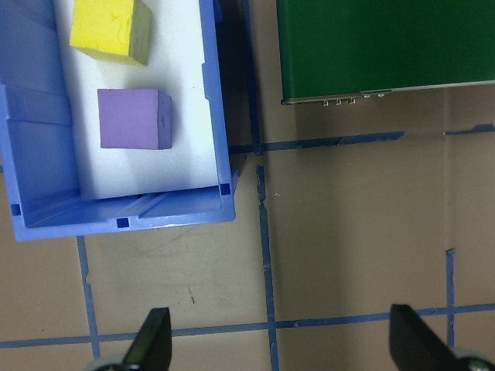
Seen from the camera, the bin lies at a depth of 322 millimeters.
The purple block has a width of 79 millimeters.
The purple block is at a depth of 356 millimeters.
